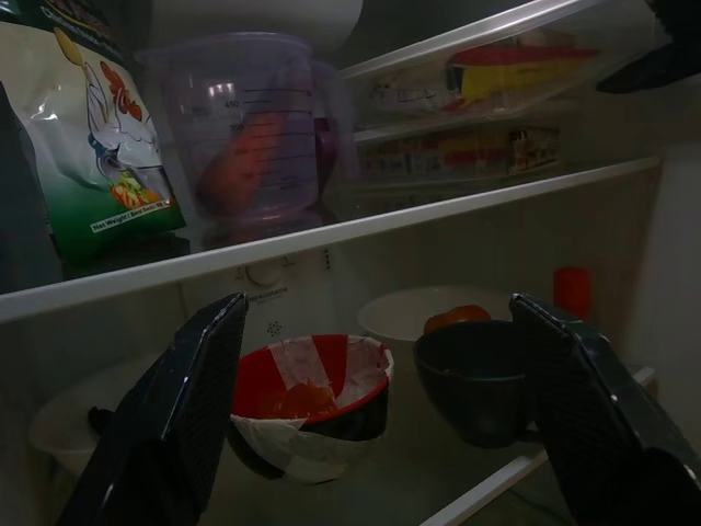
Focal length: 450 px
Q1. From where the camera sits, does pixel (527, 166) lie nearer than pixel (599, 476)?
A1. No

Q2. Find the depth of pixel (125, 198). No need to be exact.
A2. About 19 centimeters

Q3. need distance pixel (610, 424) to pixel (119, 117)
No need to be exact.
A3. About 22 centimeters

